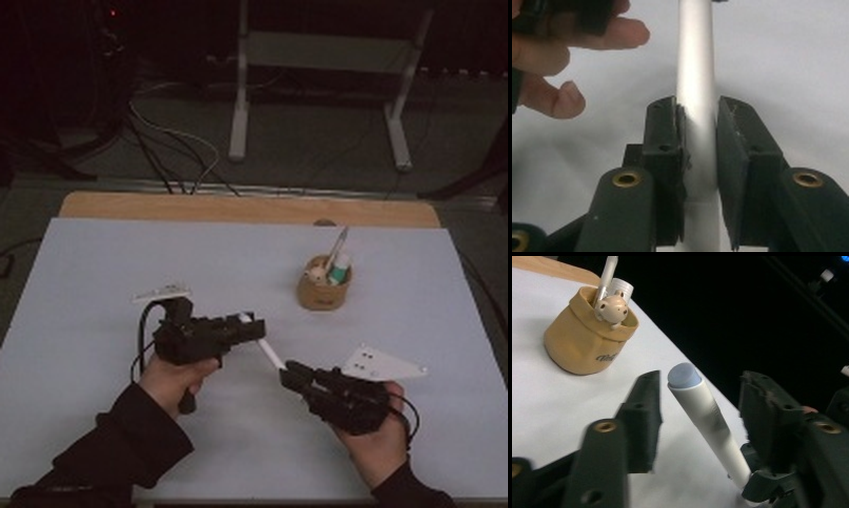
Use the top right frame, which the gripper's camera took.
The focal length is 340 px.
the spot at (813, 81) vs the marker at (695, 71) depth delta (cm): 18.4
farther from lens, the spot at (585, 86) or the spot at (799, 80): spot at (585, 86)
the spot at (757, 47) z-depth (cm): 33.4
